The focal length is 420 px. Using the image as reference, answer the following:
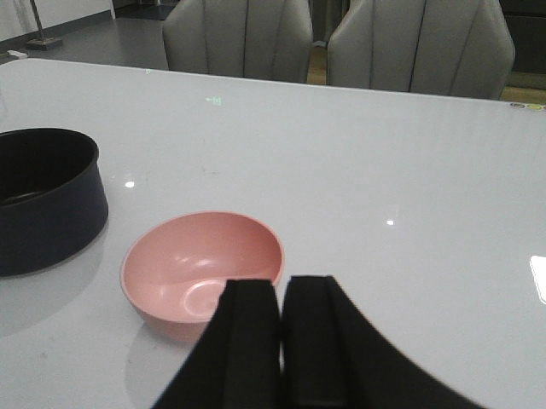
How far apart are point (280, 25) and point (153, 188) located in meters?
0.839

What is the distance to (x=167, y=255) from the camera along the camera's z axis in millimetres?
384

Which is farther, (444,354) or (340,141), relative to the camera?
(340,141)

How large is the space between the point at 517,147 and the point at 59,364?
63.9 centimetres

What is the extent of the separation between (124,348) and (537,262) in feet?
1.311

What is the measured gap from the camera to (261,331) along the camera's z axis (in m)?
0.087

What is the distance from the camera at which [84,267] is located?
16.93 inches

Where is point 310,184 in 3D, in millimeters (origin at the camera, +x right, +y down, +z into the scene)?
(52, -13, 554)

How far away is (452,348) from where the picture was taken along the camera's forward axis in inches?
13.53

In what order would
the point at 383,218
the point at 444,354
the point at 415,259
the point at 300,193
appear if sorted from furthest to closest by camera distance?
the point at 300,193, the point at 383,218, the point at 415,259, the point at 444,354

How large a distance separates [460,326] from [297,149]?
1.152 ft

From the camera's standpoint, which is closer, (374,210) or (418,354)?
(418,354)

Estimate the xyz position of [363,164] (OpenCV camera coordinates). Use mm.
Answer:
(132, -43, 597)

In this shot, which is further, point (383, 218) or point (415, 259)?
point (383, 218)

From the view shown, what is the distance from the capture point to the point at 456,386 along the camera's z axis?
316 mm

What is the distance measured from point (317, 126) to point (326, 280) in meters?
0.613

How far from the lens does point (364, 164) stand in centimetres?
59.6

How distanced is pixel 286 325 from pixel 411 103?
29.64 inches

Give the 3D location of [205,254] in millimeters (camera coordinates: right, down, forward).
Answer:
(-63, 57, 402)

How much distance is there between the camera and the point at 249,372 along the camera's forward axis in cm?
7.6

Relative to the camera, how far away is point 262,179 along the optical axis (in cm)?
56.6

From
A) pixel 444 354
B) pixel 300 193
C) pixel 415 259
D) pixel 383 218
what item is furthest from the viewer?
pixel 300 193

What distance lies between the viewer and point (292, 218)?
1.617 ft
